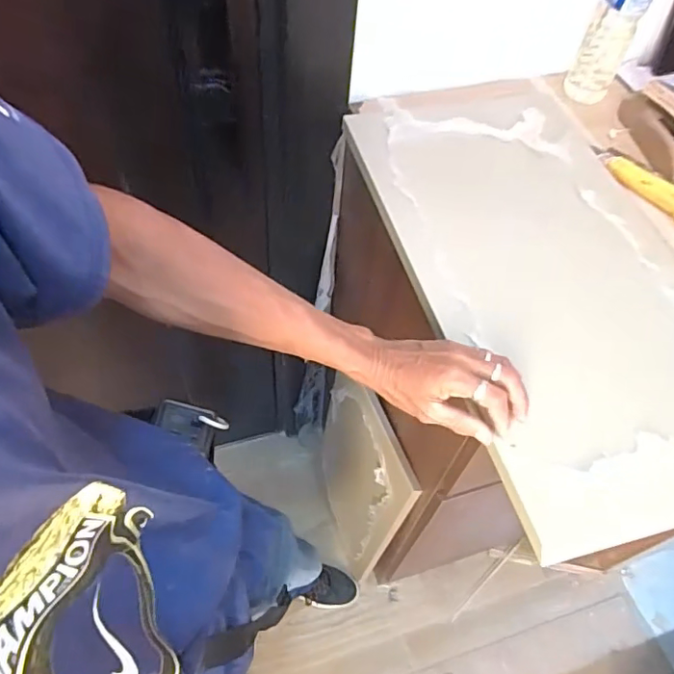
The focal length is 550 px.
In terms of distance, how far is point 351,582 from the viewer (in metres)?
1.343

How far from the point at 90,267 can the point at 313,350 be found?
21.9cm

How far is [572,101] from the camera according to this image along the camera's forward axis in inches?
37.39

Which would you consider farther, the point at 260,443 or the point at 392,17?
the point at 260,443

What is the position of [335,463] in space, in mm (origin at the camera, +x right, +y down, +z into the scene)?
(-5, 376, 1542)

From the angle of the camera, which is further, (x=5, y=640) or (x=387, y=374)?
(x=387, y=374)

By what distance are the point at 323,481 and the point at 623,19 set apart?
117.6 centimetres

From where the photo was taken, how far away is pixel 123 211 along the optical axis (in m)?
0.401

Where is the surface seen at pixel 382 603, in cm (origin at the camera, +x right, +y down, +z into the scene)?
(11.9, 70.1, 133.8)

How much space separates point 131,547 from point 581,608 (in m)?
1.397

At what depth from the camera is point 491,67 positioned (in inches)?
36.80

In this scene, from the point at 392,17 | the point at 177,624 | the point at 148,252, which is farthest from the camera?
the point at 392,17

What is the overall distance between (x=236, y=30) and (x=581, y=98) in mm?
544

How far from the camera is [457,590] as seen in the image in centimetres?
136.1

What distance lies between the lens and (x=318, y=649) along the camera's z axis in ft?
4.156

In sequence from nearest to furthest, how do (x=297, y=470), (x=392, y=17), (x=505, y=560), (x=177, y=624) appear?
(x=177, y=624)
(x=392, y=17)
(x=505, y=560)
(x=297, y=470)

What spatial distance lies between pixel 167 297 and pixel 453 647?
4.082ft

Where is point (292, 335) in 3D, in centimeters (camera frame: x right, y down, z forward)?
(-3.9, 0.3, 47.7)

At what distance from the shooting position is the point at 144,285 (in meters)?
0.412

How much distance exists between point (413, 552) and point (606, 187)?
2.935 feet

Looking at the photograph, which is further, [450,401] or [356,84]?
[356,84]

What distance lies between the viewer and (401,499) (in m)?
1.040

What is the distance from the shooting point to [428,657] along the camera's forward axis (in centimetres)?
124.8
